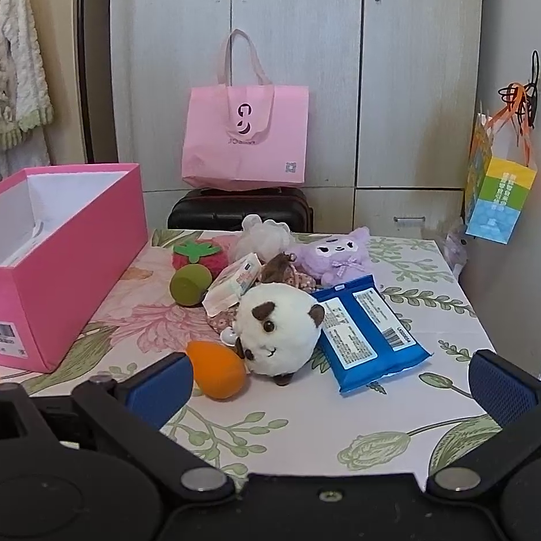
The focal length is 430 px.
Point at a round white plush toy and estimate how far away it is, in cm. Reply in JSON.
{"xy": [277, 329], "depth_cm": 30.9}
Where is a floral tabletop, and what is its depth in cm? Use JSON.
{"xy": [264, 426], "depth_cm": 29.8}
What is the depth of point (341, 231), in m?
1.309
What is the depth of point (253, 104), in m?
1.027
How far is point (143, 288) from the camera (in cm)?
45.3
